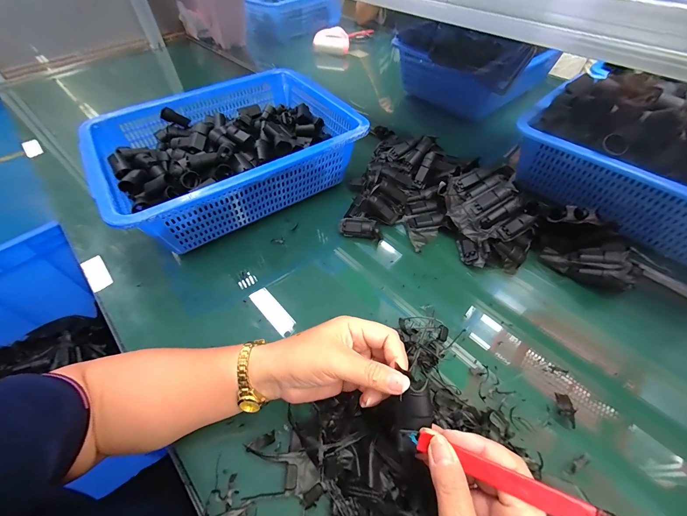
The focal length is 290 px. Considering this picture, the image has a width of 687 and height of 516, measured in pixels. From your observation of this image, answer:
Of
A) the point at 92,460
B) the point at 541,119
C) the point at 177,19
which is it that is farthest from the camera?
the point at 177,19

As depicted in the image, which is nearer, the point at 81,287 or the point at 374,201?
the point at 374,201

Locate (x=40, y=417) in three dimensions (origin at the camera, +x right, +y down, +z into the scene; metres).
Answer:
(-0.221, 0.116, 0.215)

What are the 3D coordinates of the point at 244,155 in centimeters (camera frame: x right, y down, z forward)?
(-15.5, -16.0, 46.0)

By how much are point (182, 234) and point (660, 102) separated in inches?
28.02

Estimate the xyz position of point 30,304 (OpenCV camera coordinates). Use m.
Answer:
(-0.675, 0.100, 0.635)

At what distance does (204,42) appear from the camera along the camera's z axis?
1096mm

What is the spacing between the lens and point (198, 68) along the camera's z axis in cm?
123.4

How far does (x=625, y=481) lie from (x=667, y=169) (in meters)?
0.554

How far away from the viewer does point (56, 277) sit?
0.636 meters

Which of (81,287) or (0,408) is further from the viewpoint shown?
(81,287)

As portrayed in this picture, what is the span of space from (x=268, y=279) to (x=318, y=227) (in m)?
0.140

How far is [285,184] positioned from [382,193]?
0.512 feet

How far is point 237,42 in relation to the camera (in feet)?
3.559

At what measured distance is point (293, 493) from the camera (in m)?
0.280

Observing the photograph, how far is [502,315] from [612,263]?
402mm

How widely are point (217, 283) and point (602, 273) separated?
0.594 m

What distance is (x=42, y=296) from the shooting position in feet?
2.105

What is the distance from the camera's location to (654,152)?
0.391m

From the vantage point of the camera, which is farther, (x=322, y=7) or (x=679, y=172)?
(x=322, y=7)

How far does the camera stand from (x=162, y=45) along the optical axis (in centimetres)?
105.7

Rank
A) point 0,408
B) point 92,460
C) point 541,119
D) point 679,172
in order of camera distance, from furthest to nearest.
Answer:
point 541,119, point 679,172, point 92,460, point 0,408

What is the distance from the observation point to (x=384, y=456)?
28.9cm
